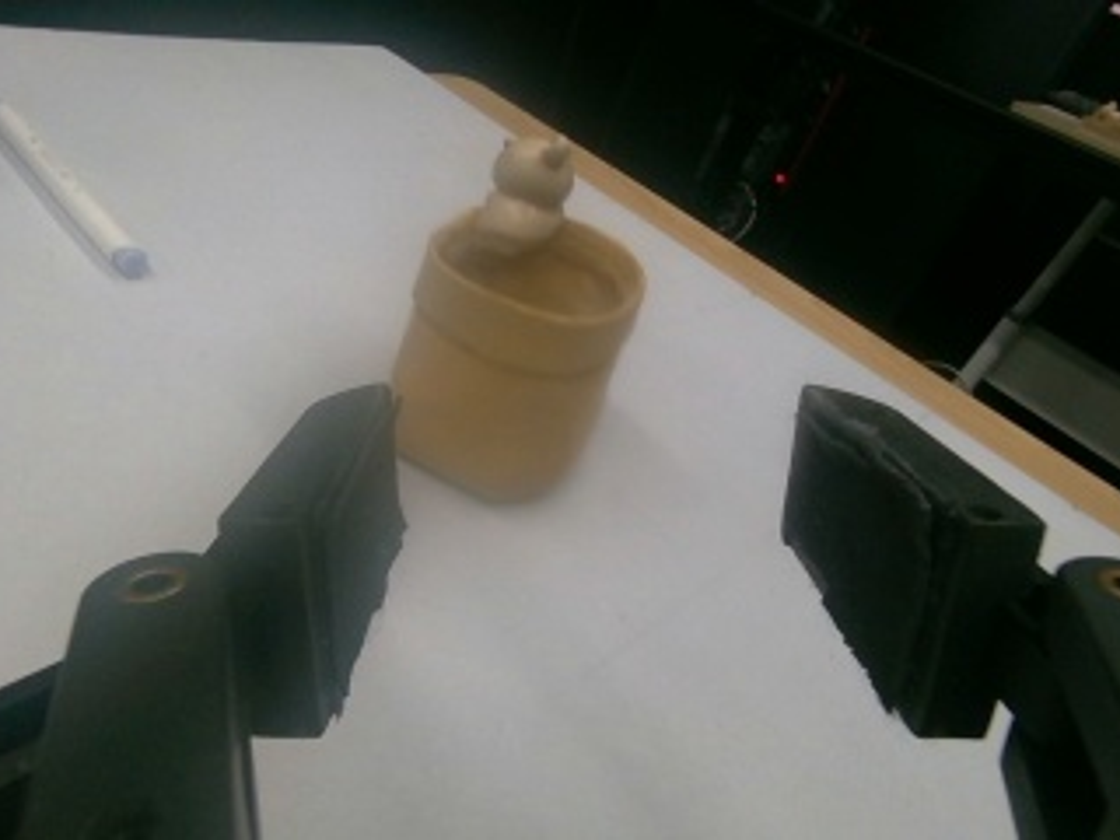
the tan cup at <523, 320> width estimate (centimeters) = 6
